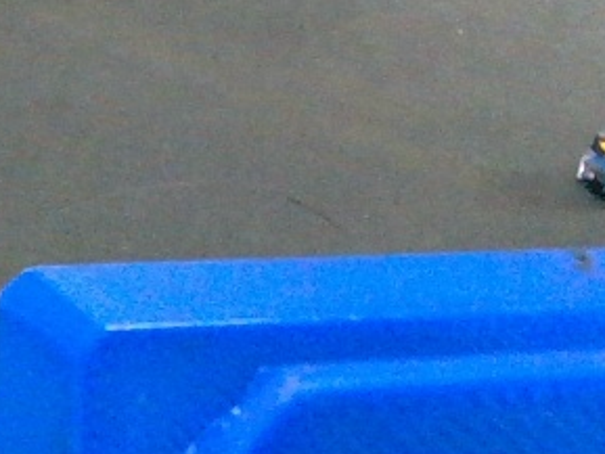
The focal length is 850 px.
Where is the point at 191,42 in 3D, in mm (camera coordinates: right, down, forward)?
(-82, -136, 610)

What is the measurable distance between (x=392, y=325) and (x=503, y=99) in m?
0.562

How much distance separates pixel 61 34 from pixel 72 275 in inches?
22.47

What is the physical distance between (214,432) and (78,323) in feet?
0.050

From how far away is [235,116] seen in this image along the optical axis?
21.79 inches

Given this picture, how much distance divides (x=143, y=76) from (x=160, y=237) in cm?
15.8

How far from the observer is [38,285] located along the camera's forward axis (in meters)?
0.069

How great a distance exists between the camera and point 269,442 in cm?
5.5

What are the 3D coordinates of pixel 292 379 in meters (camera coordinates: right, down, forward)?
(-0.001, 0.010, 0.058)

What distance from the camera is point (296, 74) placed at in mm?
598

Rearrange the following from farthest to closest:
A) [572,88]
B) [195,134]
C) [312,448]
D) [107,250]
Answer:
[572,88] > [195,134] > [107,250] > [312,448]

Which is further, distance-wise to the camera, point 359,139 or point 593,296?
point 359,139

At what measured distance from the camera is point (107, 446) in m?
0.062

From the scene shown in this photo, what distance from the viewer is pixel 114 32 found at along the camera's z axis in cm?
60.9

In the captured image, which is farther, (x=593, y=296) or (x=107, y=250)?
(x=107, y=250)

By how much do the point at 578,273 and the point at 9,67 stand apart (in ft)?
1.799

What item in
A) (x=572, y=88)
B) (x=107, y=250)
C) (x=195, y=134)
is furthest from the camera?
(x=572, y=88)

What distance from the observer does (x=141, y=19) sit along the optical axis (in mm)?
626

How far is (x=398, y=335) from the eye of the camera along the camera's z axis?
6.7cm

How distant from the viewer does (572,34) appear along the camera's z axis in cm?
69.1

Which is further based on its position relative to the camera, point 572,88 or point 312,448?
point 572,88

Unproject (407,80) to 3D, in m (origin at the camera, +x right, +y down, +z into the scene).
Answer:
(0.073, -0.105, 0.609)

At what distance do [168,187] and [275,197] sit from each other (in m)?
0.063
